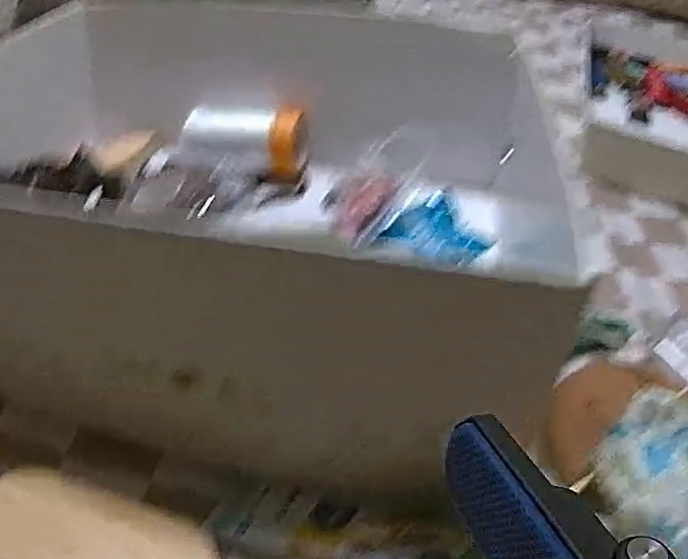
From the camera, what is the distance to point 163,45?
40.4 centimetres

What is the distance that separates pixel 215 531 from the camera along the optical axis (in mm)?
223

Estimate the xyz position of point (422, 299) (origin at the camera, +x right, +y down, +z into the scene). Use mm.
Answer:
(22, 6, 172)

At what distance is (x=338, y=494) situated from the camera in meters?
0.231

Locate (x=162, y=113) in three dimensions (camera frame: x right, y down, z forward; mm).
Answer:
(-132, -124, 438)

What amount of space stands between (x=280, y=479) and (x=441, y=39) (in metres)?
0.281

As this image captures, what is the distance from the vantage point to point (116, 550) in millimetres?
189

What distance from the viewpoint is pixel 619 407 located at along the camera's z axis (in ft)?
0.913

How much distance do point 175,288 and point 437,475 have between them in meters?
0.113

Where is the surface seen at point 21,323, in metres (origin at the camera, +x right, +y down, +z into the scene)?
(-0.120, 0.018, 0.212)

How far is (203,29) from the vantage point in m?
0.394

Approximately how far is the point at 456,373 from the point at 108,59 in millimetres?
362

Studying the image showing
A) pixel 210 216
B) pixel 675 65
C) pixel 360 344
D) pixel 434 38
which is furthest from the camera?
pixel 675 65

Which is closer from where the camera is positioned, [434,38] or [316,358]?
[316,358]

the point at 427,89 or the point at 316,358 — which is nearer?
the point at 316,358

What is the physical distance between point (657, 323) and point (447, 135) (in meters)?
0.184

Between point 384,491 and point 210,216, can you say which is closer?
point 384,491

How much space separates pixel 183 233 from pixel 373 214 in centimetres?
19.0

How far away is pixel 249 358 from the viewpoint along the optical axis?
19.7 cm

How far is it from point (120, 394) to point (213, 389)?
0.043m

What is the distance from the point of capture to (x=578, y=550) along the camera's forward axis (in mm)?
80

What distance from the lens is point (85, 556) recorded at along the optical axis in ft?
0.609

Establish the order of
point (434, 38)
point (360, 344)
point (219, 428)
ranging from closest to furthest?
point (360, 344), point (219, 428), point (434, 38)
